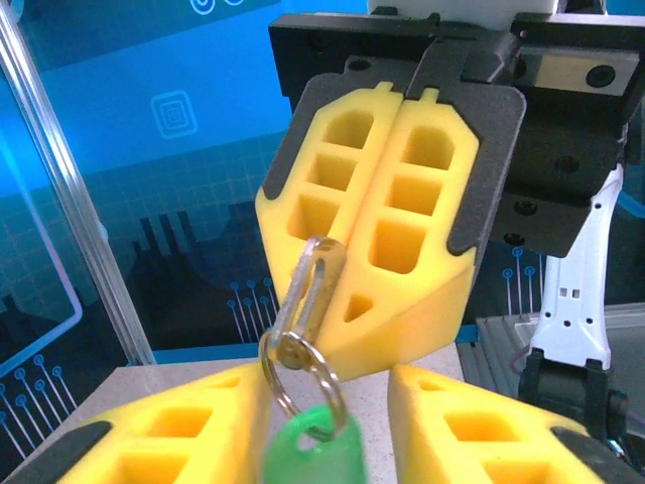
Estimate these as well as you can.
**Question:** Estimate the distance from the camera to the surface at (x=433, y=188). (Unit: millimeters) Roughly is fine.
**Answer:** about 82 mm

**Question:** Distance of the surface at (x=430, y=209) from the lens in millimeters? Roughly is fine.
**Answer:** about 85 mm

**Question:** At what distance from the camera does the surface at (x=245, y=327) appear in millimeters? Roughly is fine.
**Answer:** about 834 mm

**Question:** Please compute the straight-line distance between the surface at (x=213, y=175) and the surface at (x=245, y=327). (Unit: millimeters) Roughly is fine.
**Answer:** about 324 mm

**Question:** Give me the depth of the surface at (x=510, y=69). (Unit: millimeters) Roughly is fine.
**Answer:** about 91 mm

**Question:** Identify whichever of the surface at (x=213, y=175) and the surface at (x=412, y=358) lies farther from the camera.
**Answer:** the surface at (x=213, y=175)

